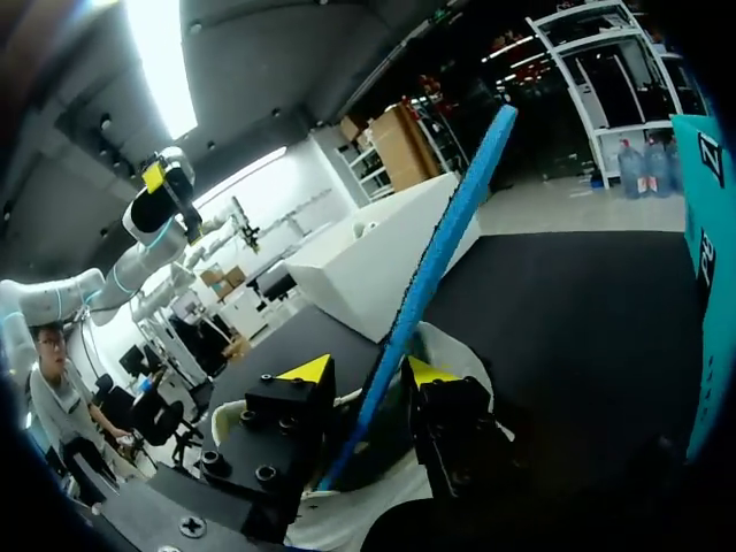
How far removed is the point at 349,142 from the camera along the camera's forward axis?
15.748 feet

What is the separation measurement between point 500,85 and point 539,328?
4.177m

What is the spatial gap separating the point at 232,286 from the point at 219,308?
541 millimetres

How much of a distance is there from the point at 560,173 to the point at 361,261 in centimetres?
338.2

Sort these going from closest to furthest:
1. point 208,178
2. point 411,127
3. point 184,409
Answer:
point 184,409
point 411,127
point 208,178

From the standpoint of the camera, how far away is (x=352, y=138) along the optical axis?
4406 mm

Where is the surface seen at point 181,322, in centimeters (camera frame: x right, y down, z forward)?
(-323.6, 87.9, 319.3)

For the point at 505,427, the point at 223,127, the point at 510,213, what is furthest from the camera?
the point at 223,127

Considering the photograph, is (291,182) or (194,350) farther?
(291,182)

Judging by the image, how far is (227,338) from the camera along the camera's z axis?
3632 mm

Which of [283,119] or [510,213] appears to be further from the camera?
[283,119]

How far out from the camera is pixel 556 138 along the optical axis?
2262mm

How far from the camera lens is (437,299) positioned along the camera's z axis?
36.3 centimetres

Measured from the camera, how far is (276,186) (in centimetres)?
437.5

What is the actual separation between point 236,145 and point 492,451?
5.295 metres

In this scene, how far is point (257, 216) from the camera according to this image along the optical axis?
4228 millimetres

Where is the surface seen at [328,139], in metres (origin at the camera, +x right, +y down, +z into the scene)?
(-0.889, -2.824, 4.639)

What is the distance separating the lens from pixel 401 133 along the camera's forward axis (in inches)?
112.77

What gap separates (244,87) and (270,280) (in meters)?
3.210

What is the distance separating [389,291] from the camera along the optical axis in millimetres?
352

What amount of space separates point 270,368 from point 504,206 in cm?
291.6

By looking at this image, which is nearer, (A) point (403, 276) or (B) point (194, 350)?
(A) point (403, 276)

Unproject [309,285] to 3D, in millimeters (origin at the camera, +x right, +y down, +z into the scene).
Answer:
(-119, 29, 475)
